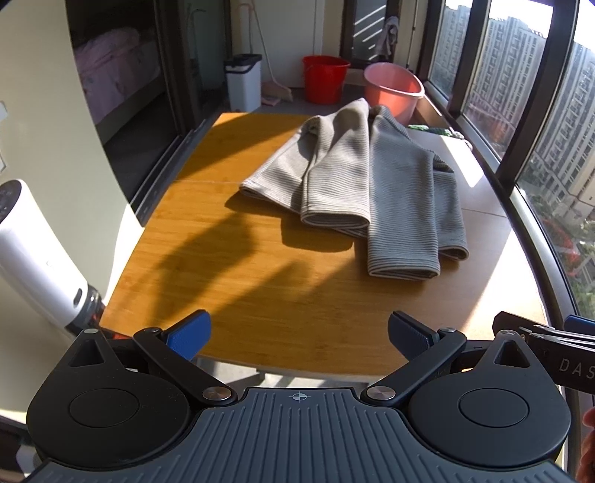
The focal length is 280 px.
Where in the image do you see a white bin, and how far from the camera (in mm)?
(244, 81), 1470 mm

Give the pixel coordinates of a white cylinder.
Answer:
(33, 253)

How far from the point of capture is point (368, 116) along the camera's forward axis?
1.643ft

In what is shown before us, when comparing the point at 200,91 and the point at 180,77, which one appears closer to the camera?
the point at 180,77

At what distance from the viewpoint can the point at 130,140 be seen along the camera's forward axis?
1415mm

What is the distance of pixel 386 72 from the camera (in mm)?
1626

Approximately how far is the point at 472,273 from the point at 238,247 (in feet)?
1.028

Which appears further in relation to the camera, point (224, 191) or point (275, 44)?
point (275, 44)

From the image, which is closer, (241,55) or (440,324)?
(440,324)

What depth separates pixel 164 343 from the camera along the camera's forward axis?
0.084 meters

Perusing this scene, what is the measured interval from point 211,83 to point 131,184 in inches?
46.26

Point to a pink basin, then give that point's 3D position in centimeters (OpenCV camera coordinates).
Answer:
[394,91], at (55.7, -91.5, 138.9)

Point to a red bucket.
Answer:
(325,77)

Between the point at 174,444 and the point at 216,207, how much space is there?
370 millimetres

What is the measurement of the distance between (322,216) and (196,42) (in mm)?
2010

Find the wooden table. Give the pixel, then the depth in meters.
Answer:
(260, 279), 0.314 meters

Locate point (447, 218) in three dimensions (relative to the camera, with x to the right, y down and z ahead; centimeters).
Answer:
(22.0, -4.2, 37.2)

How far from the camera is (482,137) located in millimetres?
1176

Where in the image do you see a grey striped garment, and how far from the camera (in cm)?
(372,185), 39.4 cm

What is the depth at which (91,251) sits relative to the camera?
2.038 feet

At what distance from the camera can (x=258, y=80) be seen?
157.8cm

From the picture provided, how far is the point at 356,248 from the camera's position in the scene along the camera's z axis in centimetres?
34.6

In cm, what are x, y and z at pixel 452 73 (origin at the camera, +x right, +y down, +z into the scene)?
(103.4, -117.0, 140.2)
